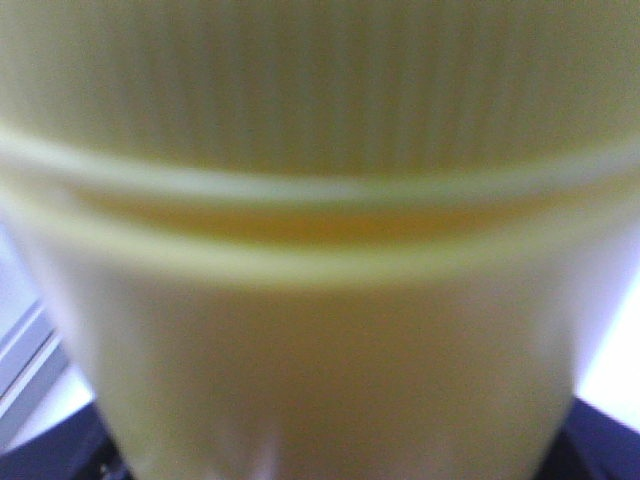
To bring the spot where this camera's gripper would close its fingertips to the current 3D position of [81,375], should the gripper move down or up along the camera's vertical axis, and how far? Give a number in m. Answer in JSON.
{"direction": "down", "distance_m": 0.032}

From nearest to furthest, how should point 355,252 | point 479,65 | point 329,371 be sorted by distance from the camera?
point 329,371
point 479,65
point 355,252

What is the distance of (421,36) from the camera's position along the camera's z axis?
0.199 metres

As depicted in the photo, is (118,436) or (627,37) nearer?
(118,436)

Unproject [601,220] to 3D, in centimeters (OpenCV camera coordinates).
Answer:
(21.2, -0.6, 37.0)

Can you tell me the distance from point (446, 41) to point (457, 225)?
0.079 metres

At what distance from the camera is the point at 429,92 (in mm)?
200

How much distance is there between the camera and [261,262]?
11.03 inches

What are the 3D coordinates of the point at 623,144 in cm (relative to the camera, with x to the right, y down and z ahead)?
(19.3, -5.3, 31.3)

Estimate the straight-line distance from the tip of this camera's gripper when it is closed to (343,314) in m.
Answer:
0.012

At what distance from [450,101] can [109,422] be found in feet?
0.570

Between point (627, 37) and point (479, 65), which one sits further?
point (627, 37)

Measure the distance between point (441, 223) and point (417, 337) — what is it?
0.057 meters

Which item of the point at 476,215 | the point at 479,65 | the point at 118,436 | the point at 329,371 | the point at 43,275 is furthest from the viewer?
the point at 43,275

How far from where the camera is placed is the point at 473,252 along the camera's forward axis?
151mm

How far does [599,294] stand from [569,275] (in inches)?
1.55

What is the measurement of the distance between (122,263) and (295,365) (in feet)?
0.662

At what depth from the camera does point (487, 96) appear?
19.7 cm

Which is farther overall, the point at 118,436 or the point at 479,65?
the point at 479,65

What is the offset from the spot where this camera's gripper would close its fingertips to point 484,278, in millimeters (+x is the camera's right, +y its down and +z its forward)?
(43, -18, 20)

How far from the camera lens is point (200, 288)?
255 mm

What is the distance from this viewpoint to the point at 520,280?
310mm

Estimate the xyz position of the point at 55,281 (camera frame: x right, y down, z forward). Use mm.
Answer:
(-133, 27, 252)

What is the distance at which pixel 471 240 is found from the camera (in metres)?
0.161

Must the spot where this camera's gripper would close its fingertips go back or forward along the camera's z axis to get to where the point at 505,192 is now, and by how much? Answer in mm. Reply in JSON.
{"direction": "forward", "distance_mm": 65}

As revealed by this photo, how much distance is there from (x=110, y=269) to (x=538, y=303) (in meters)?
0.260

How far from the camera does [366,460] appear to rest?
73mm
